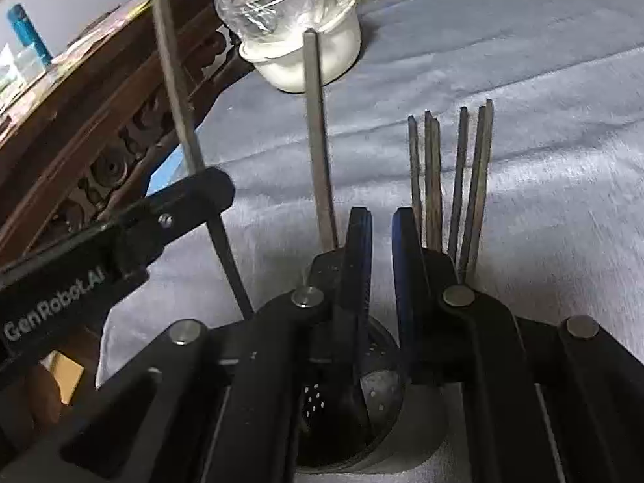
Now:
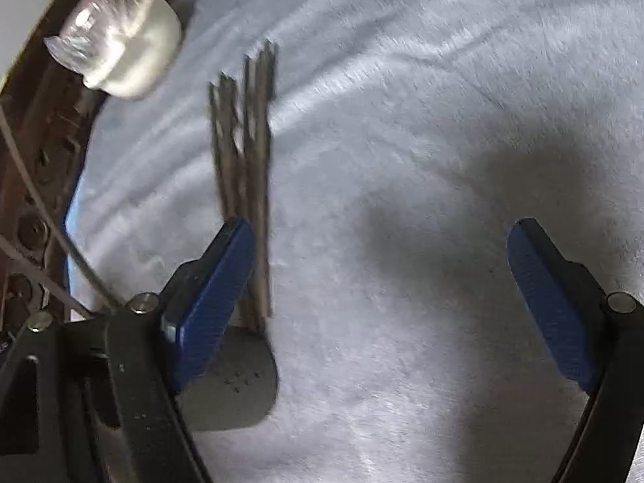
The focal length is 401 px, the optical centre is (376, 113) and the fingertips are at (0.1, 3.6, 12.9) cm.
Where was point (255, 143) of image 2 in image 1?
[474, 195]
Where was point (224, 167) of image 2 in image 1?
[423, 204]
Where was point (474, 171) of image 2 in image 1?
out of view
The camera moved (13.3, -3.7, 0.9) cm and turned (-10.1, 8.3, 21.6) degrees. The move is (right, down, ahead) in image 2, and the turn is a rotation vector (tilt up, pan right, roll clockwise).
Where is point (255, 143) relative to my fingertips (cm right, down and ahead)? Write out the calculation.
In image 1: (474, 195)
Lens distortion: small
With the camera's turn undone = (474, 195) rotated by (10.1, -8.3, -21.6) degrees = (424, 94)
Disparity in x = 424 − 255 = 169 px
Pixels from centre = 424 − 376 = 48 px
Depth = (focal length × move right − pixels from centre × move ahead) ÷ disparity = (401 × 13.3 − 48 × 0.9) ÷ 169 = (5333.3 − 43.2) ÷ 169 = 5290.1 ÷ 169 = 31.3 cm
Right of the camera ≈ -9.8 cm
Down from the camera ≈ 2.5 cm
From the fingertips = (right, down, depth) − fingertips = (-9.8, 2.5, 31.3) − (0.1, 3.6, 12.9) = (-9.9, -1.1, 18.4) cm
Between the fingers? no
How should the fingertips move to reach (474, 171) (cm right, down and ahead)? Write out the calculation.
In image 1: out of view, so can't triangulate
Depth ≈ 21.3 cm
Right of the camera ≈ 5.3 cm
Down from the camera ≈ 3.2 cm
From the fingertips = (right, down, depth) − fingertips = (5.3, 3.2, 21.3) − (0.1, 3.6, 12.9) = (5.2, -0.4, 8.4) cm
Between the fingers? no
